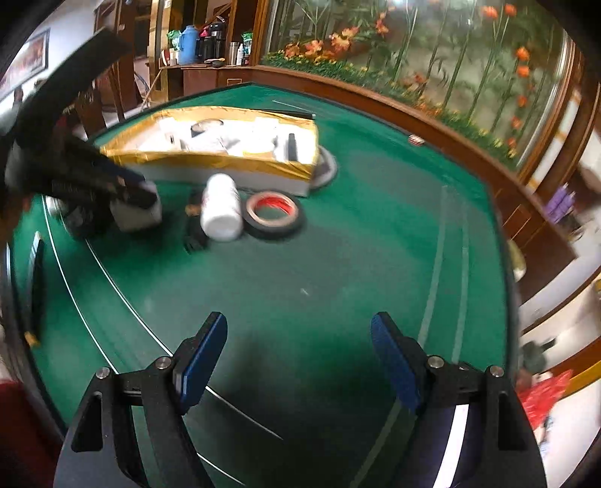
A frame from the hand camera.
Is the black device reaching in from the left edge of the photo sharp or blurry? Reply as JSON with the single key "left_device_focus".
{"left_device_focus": "blurry"}
Guess how far the table seen at x=338, y=263 is from the lens. I need it in millimetres. Leave out the unit.
222
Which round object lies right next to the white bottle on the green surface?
A roll of black tape with a red inner ring lies next to the white bottle.
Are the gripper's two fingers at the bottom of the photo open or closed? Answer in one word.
Open
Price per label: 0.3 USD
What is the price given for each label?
The price per label is 0.3 USD.
For this photo, is point x=424, y=369 or point x=161, y=238 closer to the camera?
point x=424, y=369
